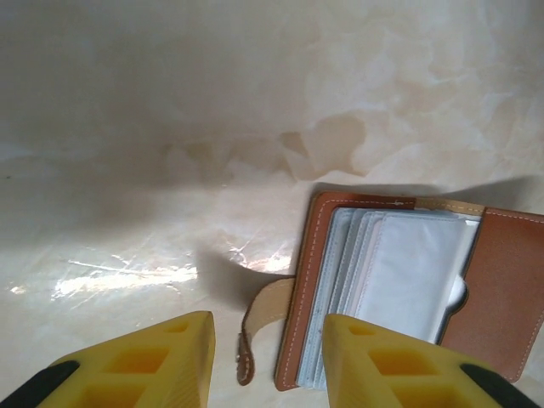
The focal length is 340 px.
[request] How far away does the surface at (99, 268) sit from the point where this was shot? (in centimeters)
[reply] about 11.8 cm
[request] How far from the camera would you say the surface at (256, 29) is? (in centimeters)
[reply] about 11.3 cm
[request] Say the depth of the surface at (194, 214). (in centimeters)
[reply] about 12.6 cm
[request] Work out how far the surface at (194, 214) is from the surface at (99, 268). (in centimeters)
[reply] about 3.8 cm
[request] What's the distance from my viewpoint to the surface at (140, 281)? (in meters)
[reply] about 0.126 m
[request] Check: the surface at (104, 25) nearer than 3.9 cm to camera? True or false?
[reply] false
